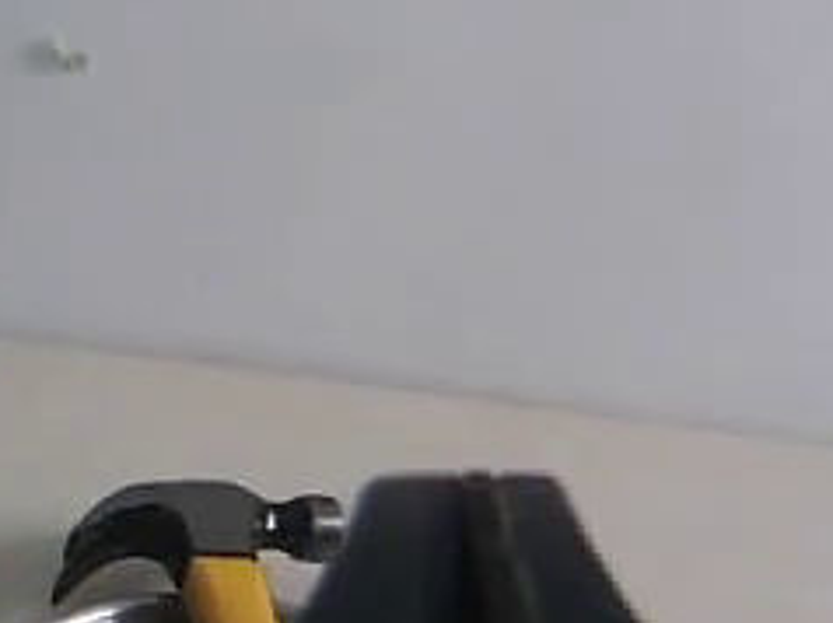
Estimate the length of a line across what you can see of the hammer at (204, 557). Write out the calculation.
Actual span ≈ 6.7 cm
Edge pixels: (100, 500), (272, 595)
Span in pixels = sqrt((272 - 100)^2 + (595 - 500)^2) = 196 px
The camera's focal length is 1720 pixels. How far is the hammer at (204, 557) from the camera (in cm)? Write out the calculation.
Distance = focal length * actual span / span in pixels = 1720 * 6.7 / 196 = 58.8 cm
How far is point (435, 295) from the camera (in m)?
0.77
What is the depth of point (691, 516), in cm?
76.9
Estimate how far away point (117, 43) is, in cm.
67.7
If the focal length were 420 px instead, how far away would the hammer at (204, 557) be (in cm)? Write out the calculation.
Distance = focal length * actual span / span in pixels = 420 * 6.7 / 196 = 14.4 cm
